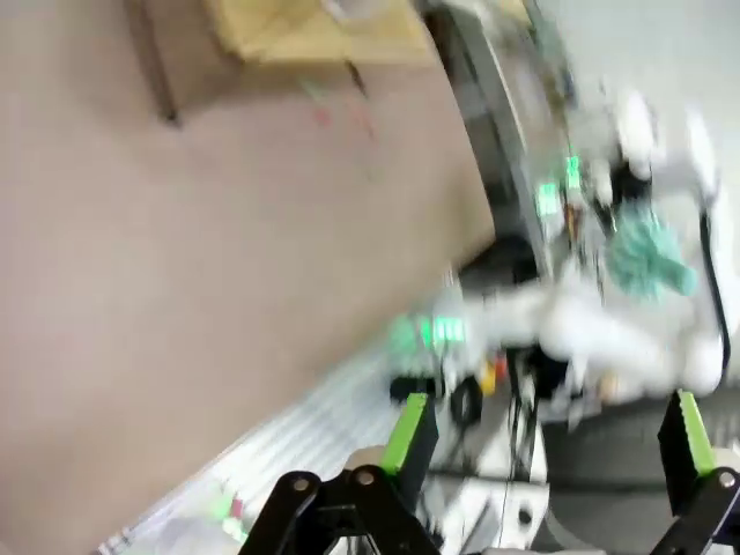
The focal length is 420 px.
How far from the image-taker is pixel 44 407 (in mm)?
299

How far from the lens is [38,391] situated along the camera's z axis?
29.7cm
